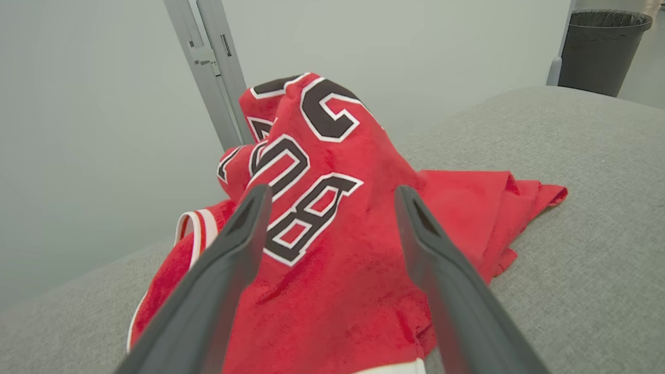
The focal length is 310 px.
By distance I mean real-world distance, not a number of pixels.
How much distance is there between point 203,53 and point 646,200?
0.58 metres

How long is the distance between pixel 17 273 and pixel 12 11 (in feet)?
1.41

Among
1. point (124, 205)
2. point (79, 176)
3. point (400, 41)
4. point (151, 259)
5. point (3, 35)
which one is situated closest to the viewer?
point (151, 259)

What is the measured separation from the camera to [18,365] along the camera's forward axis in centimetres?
21.3

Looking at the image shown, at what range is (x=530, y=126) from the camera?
42.7 centimetres

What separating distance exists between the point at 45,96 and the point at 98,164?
12.2cm

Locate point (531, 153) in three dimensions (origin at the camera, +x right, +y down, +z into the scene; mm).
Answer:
(236, -41, 367)

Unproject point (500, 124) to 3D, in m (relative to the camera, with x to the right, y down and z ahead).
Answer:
(0.240, -0.089, 0.441)

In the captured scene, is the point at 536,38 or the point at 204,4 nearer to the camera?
the point at 204,4

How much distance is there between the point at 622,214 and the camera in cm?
27.0

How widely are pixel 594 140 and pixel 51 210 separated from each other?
2.634ft

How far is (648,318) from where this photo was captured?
7.63 inches

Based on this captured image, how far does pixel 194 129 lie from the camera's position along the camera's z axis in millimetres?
528

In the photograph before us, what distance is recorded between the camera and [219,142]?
0.56 metres

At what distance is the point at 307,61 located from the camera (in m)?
0.57

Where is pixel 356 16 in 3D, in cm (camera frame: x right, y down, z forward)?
(4.5, -32.4, 57.0)

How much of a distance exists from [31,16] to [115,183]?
263 millimetres

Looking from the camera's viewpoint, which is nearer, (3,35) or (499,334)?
(499,334)

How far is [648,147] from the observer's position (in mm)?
357

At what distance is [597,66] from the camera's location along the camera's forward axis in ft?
3.26

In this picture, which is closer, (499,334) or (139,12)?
(499,334)

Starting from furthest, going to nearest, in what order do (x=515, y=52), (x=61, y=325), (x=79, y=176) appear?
(x=515, y=52) > (x=79, y=176) > (x=61, y=325)

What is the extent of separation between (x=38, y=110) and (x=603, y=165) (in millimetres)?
728
